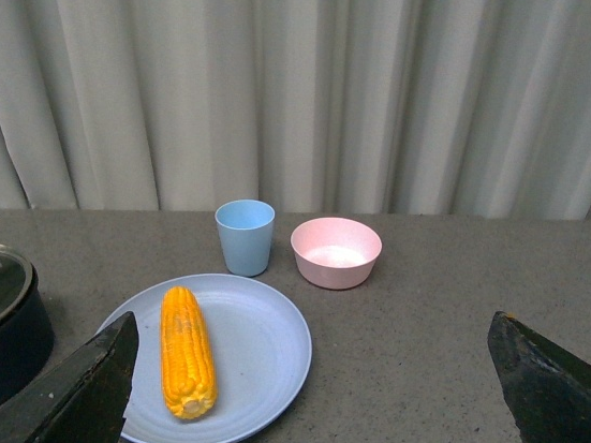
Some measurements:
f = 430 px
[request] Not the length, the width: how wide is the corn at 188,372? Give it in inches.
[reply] Close to 2 inches.
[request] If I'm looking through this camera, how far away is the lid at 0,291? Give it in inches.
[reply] The depth is 18 inches.
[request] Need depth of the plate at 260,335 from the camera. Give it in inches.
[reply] About 19 inches.
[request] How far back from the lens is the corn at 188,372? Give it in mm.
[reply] Approximately 375 millimeters.
